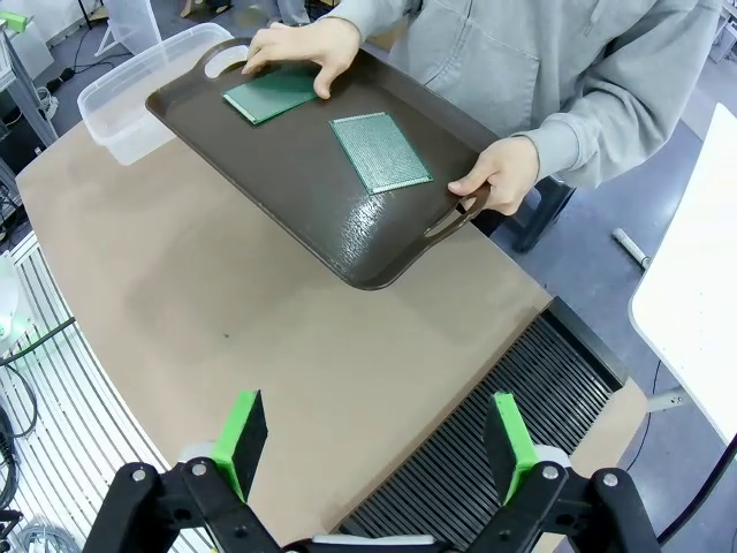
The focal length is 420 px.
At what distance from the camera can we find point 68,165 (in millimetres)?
657

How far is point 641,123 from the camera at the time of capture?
463 millimetres

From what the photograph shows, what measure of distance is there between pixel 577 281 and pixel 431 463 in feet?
4.675

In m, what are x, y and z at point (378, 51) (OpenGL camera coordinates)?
(0.048, 1.260, -1.998)

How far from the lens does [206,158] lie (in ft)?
1.416

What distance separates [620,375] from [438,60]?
57.5cm

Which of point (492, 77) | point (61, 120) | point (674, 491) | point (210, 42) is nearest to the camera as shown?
point (492, 77)

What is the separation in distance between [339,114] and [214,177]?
11.06 inches

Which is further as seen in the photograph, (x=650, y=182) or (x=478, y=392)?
(x=650, y=182)

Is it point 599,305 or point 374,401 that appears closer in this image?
point 374,401

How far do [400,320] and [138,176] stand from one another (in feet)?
1.739

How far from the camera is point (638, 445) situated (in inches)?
53.49

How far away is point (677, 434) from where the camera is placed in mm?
1376

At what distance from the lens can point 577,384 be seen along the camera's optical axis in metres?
0.559

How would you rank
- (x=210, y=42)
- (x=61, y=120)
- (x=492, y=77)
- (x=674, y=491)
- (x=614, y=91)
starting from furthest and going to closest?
(x=61, y=120) → (x=674, y=491) → (x=210, y=42) → (x=492, y=77) → (x=614, y=91)

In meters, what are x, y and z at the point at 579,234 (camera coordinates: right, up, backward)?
(0.972, 0.231, -1.737)

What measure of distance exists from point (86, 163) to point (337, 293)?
57.4 centimetres

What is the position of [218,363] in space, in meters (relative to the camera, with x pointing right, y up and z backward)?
(-0.213, -0.111, -0.552)

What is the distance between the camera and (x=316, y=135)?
482 millimetres

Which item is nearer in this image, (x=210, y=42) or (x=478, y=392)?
(x=478, y=392)

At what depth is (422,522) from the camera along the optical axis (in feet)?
1.560

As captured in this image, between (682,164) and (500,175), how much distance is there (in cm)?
252.0

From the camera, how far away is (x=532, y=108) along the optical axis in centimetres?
55.8
